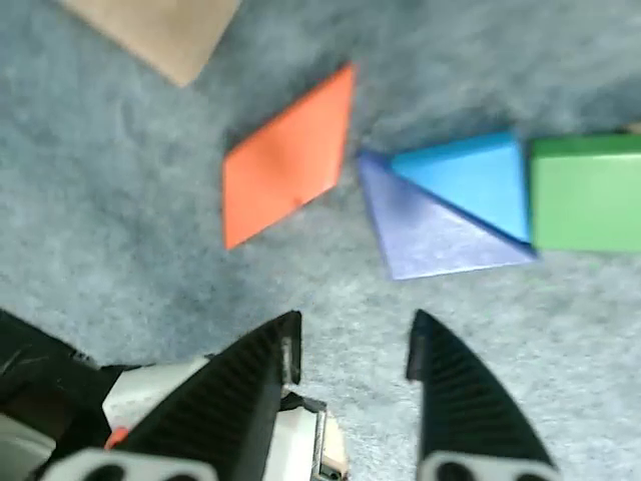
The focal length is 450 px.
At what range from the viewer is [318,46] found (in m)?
0.122

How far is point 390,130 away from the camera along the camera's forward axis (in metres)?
0.132

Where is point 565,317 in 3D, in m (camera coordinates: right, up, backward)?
(0.084, -0.027, -0.163)

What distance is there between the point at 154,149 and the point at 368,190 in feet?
0.231

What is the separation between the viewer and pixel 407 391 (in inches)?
7.78

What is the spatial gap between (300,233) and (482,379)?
8.2 cm

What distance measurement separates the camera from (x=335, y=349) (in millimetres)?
188

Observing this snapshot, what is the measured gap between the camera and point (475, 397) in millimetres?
91

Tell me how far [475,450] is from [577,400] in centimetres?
13.6

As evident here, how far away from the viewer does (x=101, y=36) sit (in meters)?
0.128

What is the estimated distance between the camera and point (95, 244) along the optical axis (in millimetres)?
173

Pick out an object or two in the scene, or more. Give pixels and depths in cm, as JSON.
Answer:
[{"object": "blue triangle", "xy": [471, 180], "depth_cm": 12.8}, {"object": "green square", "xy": [585, 190], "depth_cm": 12.2}, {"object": "purple triangle", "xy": [430, 234], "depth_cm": 14.1}]

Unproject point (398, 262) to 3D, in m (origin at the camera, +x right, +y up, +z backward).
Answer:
(0.022, -0.007, -0.151)

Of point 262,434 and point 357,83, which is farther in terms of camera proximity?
point 357,83

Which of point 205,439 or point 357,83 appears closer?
point 205,439

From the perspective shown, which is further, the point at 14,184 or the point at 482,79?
the point at 14,184

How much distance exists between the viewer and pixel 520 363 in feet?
0.587

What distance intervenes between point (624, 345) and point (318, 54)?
149 millimetres
